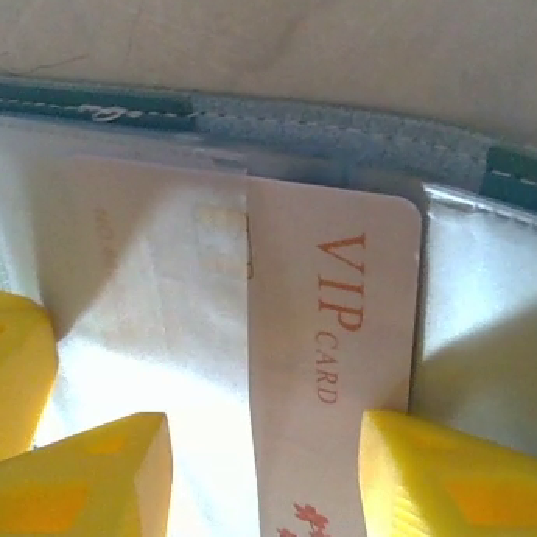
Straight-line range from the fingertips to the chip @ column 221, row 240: 3.2 centimetres.
